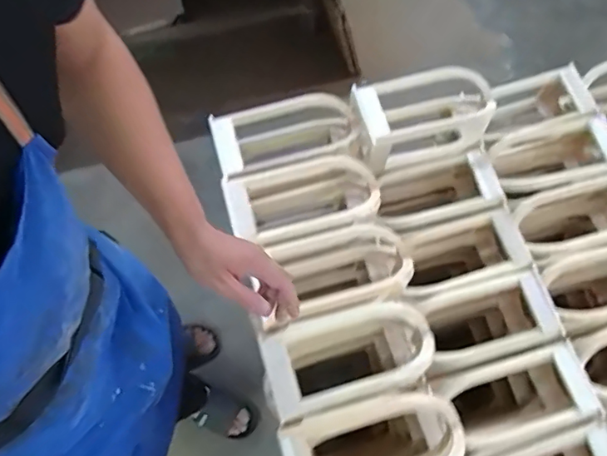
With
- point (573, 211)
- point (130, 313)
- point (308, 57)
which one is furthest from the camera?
point (308, 57)

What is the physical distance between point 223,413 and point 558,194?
0.913 metres

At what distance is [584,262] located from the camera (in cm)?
100.2

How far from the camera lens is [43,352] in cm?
40.0

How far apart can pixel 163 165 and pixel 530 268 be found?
0.656m

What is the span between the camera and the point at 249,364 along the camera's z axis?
1.344m

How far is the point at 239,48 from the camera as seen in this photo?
171.2cm

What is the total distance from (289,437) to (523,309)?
0.509m

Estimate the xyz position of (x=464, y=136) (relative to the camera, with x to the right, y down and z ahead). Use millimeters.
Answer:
(305, -174, 988)

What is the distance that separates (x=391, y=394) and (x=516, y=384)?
17.12 inches

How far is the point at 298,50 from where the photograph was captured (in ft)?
5.550

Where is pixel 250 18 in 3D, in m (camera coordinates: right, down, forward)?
(-0.177, -0.701, 1.746)

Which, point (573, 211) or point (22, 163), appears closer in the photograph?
point (22, 163)

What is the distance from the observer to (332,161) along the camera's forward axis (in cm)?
90.1

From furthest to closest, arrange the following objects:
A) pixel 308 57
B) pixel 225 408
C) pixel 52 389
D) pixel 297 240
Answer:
pixel 308 57 → pixel 225 408 → pixel 297 240 → pixel 52 389

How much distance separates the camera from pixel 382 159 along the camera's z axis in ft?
3.158

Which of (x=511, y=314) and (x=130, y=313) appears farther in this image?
(x=511, y=314)

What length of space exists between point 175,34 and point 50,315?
149.3cm

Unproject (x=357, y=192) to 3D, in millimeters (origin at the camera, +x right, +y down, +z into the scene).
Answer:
(97, -64, 947)

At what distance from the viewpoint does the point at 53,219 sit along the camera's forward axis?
374mm

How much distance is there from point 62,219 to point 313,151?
555mm

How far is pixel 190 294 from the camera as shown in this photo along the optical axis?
1.406m

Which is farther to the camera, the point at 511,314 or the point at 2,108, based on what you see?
the point at 511,314
